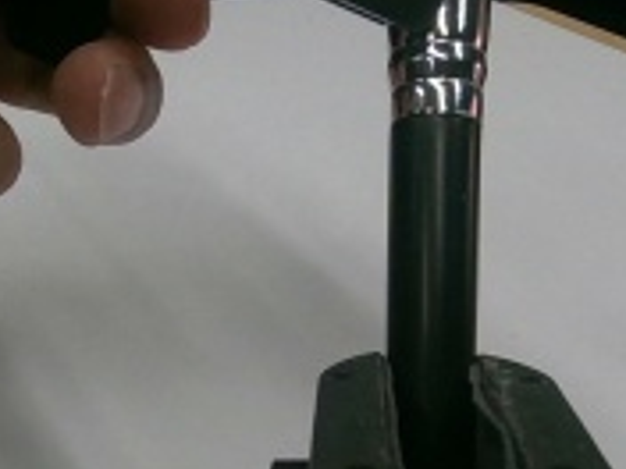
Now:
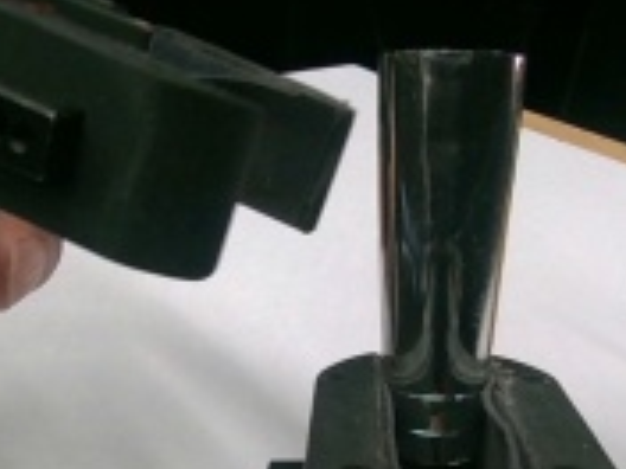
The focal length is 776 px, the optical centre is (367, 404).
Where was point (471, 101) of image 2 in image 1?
moved
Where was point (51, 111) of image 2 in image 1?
moved
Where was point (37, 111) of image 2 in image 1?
moved
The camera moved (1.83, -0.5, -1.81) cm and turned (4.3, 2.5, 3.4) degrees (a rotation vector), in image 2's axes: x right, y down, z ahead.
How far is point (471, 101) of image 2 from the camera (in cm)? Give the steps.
In image 1: it moved, so can't triangulate
Depth by eye ≈ 8.1 cm
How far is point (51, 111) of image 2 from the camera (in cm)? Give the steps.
In image 1: it moved, so can't triangulate
Depth by eye ≈ 8.8 cm
